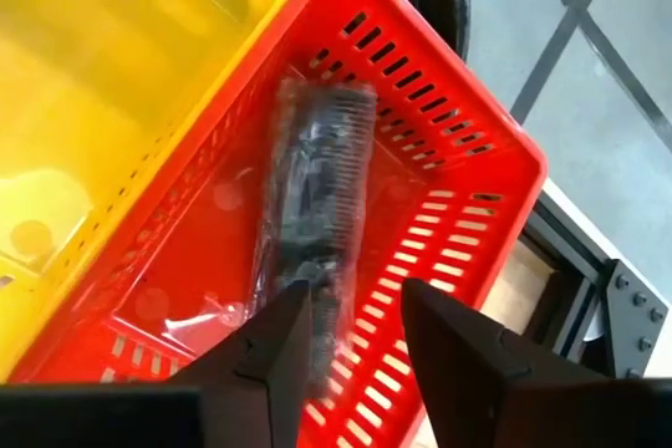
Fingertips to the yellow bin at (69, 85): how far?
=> The distance from the fingertips to the yellow bin at (69, 85) is 12.1 cm.
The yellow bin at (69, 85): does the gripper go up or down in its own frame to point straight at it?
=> For pointing at the yellow bin at (69, 85), the required vertical shift in the end effector's frame is up.
